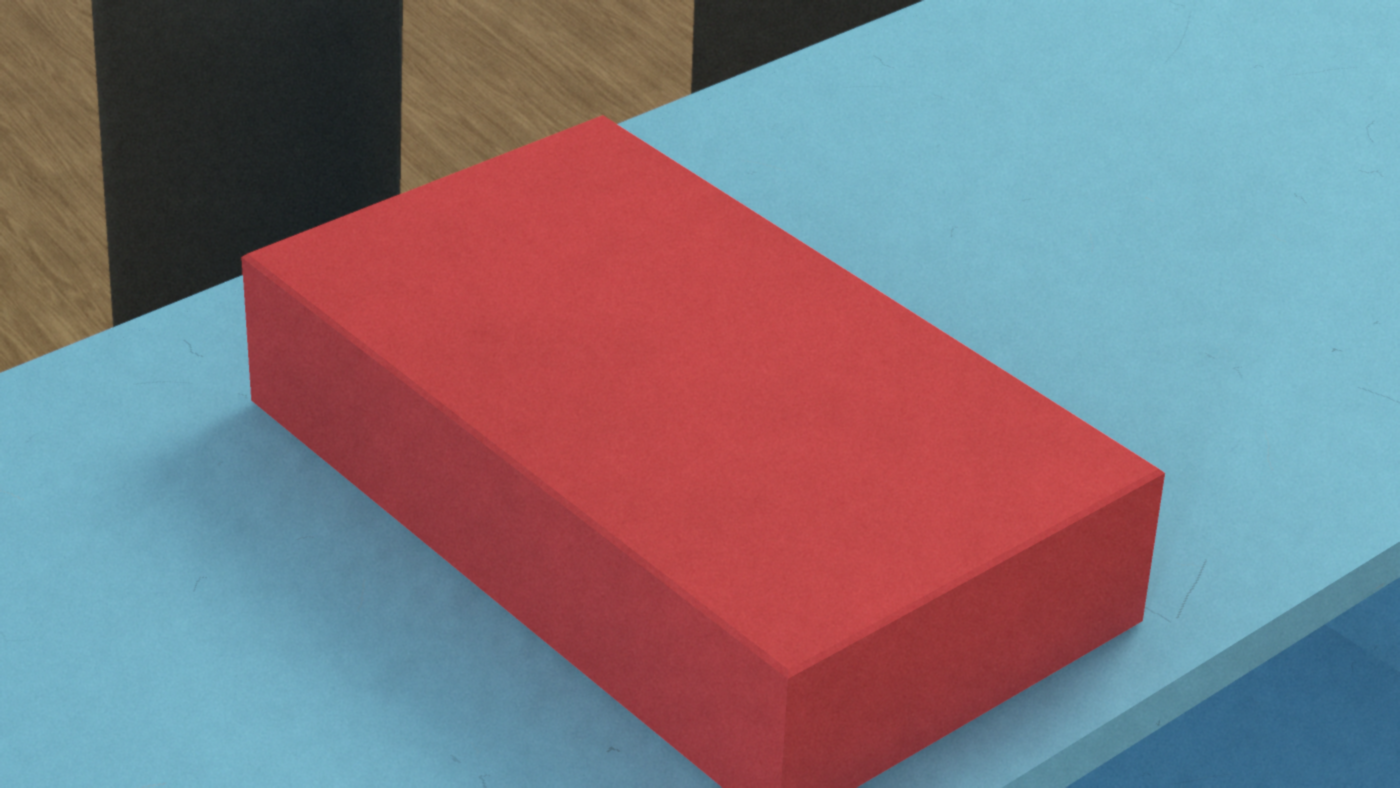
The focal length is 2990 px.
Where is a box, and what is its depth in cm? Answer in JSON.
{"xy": [701, 456], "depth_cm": 47.9}
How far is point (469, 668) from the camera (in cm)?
48.4
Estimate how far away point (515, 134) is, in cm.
282.0
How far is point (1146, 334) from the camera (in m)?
0.570
